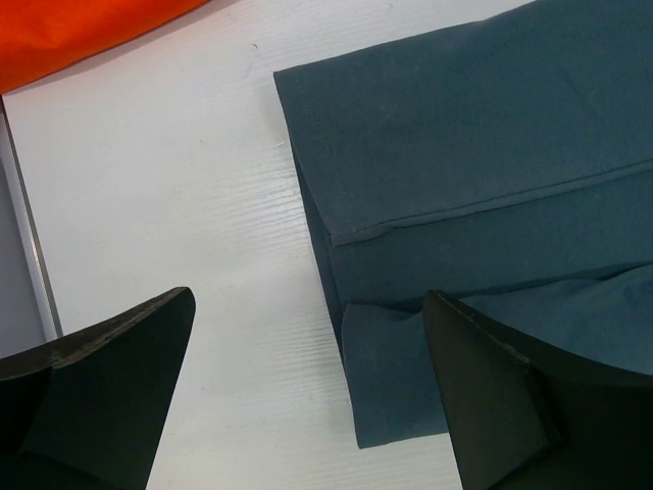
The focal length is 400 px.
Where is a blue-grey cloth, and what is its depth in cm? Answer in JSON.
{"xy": [474, 157], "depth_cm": 24.5}
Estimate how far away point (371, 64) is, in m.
0.247
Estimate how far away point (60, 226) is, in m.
0.296
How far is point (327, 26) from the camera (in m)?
0.259
